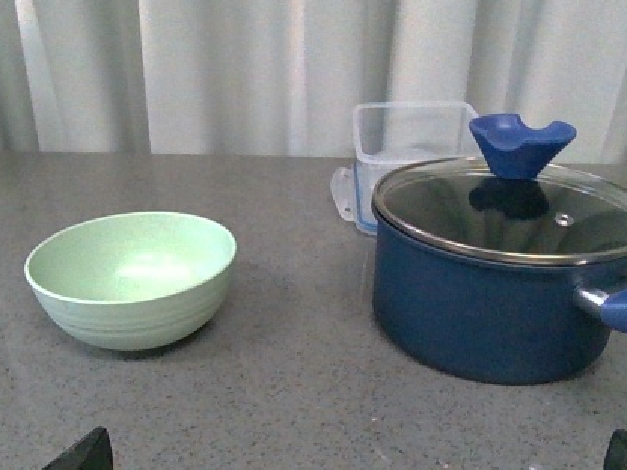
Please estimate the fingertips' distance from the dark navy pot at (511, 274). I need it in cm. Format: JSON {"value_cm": 24.7}
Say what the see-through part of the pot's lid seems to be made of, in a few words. Tinted glass
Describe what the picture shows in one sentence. A pale green bowl, a dark blue lidded pot and a clear container sit on a speckled grey-brown surface in front of a light curtain.
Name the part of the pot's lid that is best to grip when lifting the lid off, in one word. Knob
